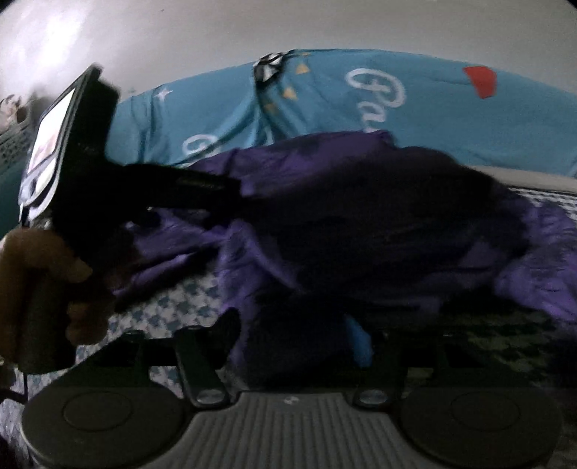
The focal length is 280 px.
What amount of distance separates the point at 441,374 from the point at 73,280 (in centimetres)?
18.0

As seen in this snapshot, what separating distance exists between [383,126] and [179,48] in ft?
1.398

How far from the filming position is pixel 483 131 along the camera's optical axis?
317 millimetres

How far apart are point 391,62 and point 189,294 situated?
0.400 meters

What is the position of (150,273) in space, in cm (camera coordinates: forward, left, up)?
(26.2, 14.3, -3.9)

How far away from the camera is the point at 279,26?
39.4 centimetres

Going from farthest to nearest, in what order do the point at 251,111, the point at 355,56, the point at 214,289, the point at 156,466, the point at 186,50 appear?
the point at 186,50
the point at 251,111
the point at 355,56
the point at 214,289
the point at 156,466

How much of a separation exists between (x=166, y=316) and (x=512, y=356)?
1.023ft

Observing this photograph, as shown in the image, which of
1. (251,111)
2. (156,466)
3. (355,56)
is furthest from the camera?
(251,111)

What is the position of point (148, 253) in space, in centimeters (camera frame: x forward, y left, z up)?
(27.6, 15.2, -1.9)

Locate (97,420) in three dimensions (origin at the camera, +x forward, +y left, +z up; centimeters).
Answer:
(3.8, 4.1, -3.8)

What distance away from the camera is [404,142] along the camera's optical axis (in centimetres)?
36.1

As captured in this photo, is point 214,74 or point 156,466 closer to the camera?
point 156,466

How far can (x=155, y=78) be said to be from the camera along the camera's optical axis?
1.593 feet

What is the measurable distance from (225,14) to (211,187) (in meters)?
0.435

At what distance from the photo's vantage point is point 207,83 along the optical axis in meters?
0.403

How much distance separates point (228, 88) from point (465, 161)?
1.250 ft

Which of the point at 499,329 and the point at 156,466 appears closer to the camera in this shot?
the point at 156,466

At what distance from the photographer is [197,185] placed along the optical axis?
178mm

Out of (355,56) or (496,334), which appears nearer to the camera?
(496,334)

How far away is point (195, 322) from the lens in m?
0.235

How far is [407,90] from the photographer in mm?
331

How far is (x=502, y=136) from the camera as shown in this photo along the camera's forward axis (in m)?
0.308
